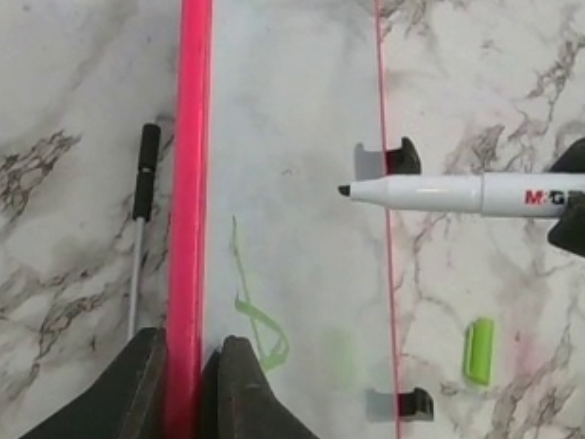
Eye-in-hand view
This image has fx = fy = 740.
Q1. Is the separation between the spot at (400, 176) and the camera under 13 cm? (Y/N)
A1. N.

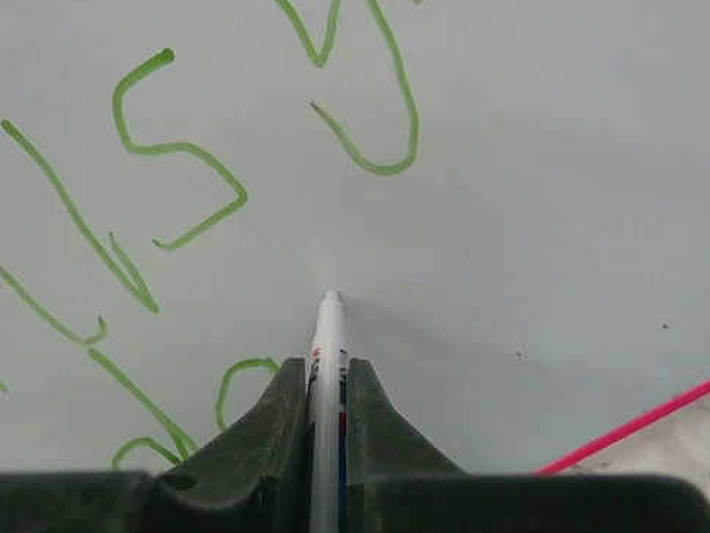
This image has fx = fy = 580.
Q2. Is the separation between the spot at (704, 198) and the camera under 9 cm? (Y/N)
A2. N.

